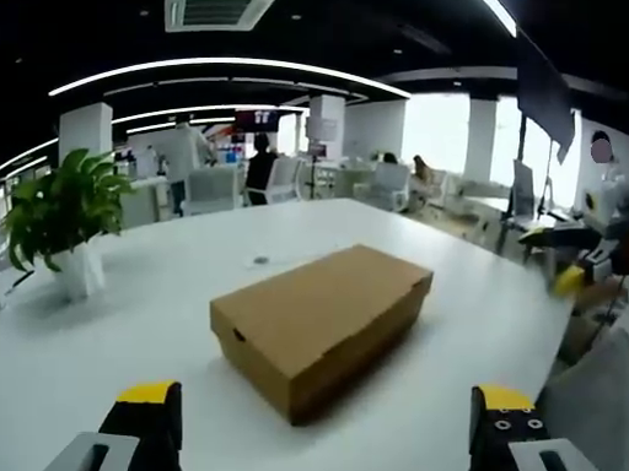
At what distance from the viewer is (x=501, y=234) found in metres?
0.920

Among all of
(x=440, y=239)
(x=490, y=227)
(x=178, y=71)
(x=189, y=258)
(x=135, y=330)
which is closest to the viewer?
(x=135, y=330)

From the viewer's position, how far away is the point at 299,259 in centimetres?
64.0

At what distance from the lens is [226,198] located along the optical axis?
2.099m

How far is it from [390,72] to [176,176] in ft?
12.842

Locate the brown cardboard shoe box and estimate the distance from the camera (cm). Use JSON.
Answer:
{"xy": [322, 328], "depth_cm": 25.6}

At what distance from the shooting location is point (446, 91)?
3930 millimetres

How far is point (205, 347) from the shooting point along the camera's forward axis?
33.4 centimetres

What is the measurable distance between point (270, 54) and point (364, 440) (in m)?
4.665

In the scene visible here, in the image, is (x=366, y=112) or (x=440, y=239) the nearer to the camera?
(x=440, y=239)

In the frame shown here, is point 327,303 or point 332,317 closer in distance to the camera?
point 332,317

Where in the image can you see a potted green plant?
(65, 217)

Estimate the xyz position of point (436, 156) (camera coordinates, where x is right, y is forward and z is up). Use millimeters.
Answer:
(2306, 4466, 1586)

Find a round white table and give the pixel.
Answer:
(68, 362)

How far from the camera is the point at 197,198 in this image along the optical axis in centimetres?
200.8

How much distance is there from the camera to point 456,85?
369.5cm

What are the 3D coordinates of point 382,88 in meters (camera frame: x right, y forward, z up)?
(1.295, 4.483, 2.971)

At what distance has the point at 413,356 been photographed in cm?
32.8

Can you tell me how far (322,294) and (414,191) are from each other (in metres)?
4.250

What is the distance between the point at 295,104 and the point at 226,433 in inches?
276.96
